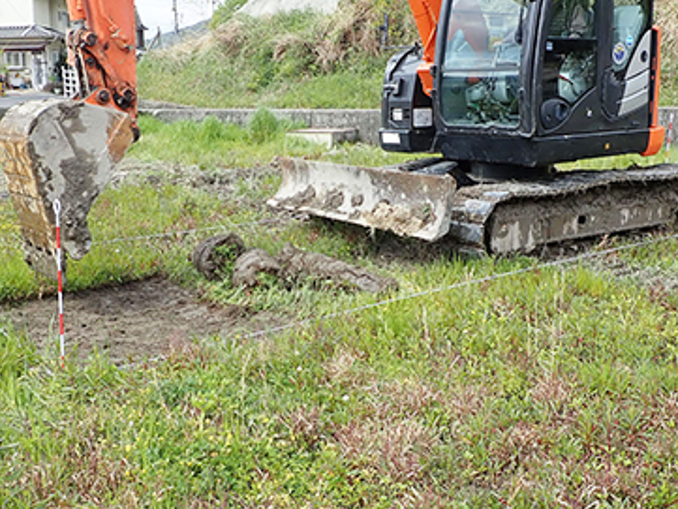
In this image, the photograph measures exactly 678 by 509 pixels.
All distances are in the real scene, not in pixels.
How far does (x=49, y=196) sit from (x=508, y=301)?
2.64 m

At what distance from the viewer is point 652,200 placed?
21.8 ft

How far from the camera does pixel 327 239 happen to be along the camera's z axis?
21.3ft

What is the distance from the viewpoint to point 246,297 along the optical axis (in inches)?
198

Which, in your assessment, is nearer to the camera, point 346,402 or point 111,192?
point 346,402

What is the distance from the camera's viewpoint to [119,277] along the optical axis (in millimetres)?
5541

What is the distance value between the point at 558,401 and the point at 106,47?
11.6 feet

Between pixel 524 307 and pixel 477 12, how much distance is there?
2759 mm

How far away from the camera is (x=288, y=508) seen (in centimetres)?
262

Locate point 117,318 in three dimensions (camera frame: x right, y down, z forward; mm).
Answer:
(-1332, 383, 4781)

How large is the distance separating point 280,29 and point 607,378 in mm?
20411

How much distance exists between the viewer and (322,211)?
21.5ft

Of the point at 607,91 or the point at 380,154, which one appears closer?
the point at 607,91

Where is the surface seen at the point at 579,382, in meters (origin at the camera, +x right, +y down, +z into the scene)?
(1.00, 0.53, 3.46)

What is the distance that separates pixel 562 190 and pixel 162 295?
290 cm

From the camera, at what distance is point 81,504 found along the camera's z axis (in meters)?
2.61

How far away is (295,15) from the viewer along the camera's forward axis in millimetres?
22855

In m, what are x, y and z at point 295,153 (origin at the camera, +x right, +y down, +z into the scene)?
(-0.63, -1.48, 11.61)

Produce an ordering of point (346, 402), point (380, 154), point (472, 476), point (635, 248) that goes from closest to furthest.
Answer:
1. point (472, 476)
2. point (346, 402)
3. point (635, 248)
4. point (380, 154)

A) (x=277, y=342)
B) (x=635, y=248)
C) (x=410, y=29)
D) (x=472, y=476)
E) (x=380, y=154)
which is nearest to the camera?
(x=472, y=476)

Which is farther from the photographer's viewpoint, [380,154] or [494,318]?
[380,154]

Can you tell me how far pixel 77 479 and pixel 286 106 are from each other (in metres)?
16.3

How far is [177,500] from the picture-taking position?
266 centimetres
